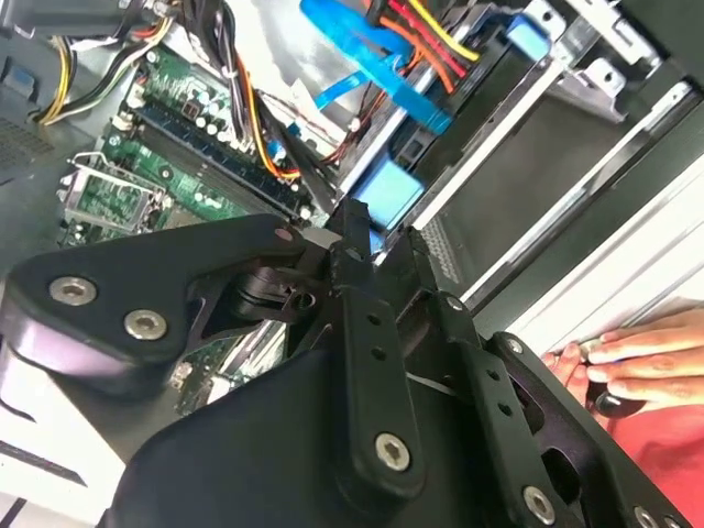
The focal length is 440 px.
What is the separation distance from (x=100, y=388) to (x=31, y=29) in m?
0.19

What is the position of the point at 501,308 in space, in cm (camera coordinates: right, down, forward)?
(7.3, 2.3, 21.1)

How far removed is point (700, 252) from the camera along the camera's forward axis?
0.39 meters

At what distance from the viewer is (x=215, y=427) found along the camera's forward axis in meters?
0.06

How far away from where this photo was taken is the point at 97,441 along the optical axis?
0.211 feet

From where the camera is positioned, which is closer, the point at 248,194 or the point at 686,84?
the point at 686,84

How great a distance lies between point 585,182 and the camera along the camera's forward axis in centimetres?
18.7

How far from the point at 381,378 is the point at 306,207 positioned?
0.907 feet

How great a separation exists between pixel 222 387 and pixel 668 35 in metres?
0.42

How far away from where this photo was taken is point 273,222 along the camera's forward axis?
0.377 feet

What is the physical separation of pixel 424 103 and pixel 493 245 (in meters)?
0.12

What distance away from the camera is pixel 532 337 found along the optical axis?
1.448 ft

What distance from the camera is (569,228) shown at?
19.0 centimetres

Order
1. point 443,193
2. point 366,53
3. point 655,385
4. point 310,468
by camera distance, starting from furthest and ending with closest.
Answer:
1. point 655,385
2. point 443,193
3. point 366,53
4. point 310,468

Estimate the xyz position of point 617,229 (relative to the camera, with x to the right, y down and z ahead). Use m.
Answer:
(0.117, -0.014, 0.190)

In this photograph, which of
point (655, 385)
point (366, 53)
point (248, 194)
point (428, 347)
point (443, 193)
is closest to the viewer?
point (428, 347)

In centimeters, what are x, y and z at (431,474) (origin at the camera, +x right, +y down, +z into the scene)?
(1.4, 3.6, 7.3)

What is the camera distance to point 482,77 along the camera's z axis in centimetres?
17.7

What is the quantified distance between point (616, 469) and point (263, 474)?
0.235 feet

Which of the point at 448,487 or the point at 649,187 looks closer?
the point at 448,487

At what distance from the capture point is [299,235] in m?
0.12

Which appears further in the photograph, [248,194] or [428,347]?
[248,194]

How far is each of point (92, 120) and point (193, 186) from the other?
0.09 meters
